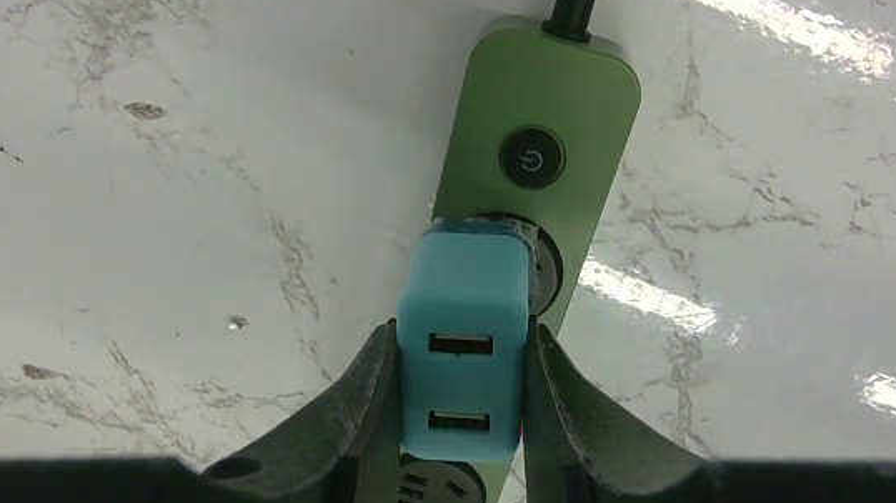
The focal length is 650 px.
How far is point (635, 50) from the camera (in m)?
0.187
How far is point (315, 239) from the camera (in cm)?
22.3
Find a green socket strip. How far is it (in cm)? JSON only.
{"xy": [548, 105], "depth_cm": 16.7}
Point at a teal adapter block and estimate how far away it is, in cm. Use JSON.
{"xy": [463, 305], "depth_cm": 12.6}
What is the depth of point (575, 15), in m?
0.166
